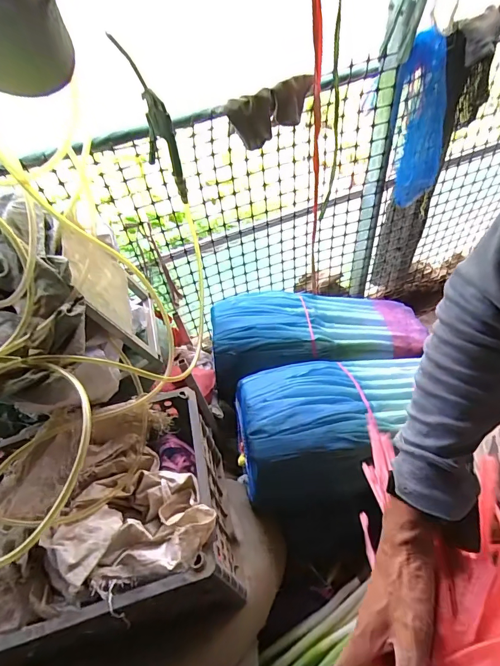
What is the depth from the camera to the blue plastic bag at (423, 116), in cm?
90.4
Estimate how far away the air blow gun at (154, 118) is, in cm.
71.2
